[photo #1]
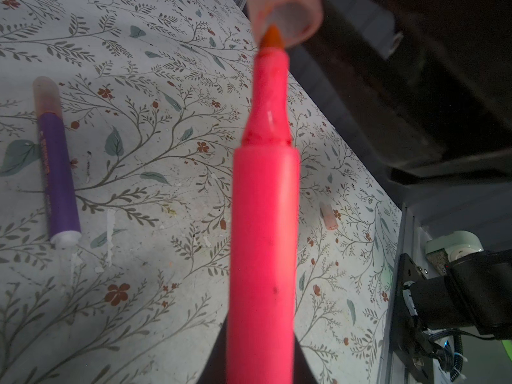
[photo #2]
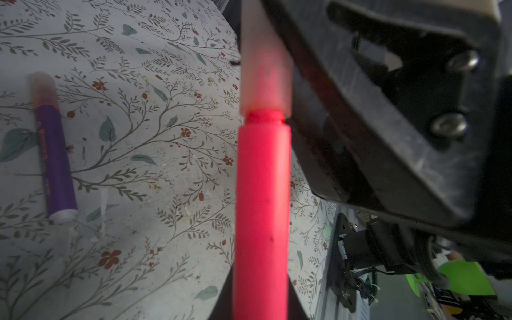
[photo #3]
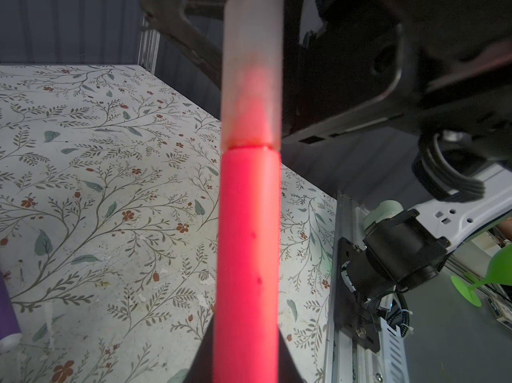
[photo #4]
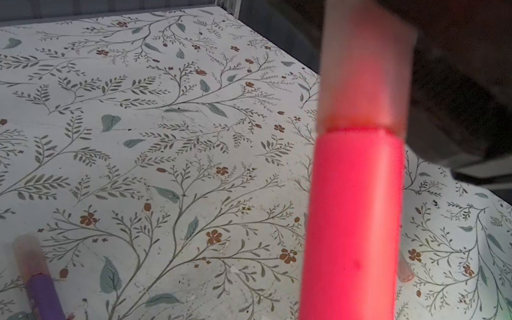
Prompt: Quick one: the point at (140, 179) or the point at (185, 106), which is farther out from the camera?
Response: the point at (185, 106)

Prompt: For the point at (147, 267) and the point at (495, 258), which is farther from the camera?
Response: the point at (495, 258)

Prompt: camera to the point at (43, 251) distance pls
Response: 29.2 centimeters

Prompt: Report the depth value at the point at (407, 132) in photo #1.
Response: 6.4 centimeters

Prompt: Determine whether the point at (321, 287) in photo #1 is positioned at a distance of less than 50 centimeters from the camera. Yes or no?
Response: yes

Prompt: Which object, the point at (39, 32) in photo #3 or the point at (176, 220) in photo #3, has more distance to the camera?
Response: the point at (39, 32) in photo #3

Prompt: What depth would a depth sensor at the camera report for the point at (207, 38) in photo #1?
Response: 39.6 centimeters

